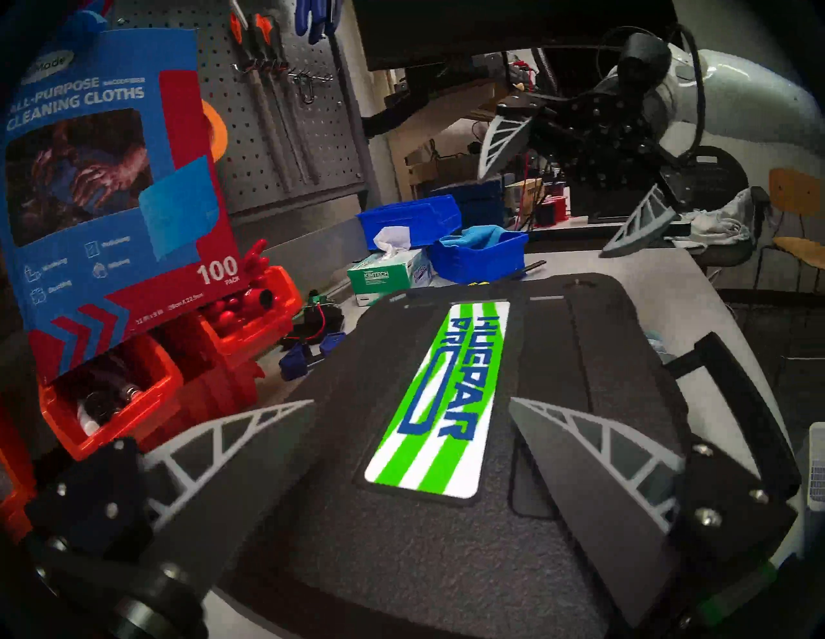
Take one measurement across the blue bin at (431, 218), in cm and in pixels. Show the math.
Actual size ≈ 8.5 cm
Edges: (407, 201), (414, 247)
Apparent size = √((414 - 407)² + (247 - 201)²) = 47 px
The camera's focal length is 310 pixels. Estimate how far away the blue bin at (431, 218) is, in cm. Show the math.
Depth = focal length × actual size / apparent size = 310 × 8.5 / 47 = 56.1 cm
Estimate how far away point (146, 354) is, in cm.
22.3
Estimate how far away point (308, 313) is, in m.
0.48
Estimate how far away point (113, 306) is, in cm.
18.6
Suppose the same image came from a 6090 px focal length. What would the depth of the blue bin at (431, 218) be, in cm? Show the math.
Depth = focal length × actual size / apparent size = 6090 × 8.5 / 47 = 1101.4 cm
